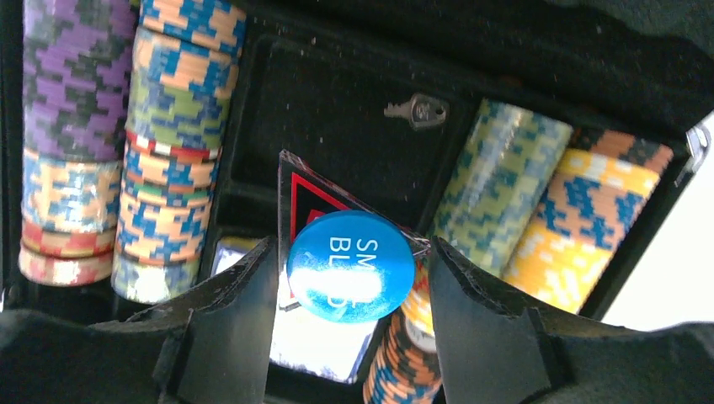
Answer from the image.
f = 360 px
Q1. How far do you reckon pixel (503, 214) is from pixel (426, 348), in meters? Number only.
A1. 0.081

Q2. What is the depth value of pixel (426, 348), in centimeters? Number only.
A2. 18.5

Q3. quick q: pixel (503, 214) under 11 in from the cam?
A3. yes

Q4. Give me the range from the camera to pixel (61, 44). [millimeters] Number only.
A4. 136

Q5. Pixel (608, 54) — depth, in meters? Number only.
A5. 0.135

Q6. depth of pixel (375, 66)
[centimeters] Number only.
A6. 15.4

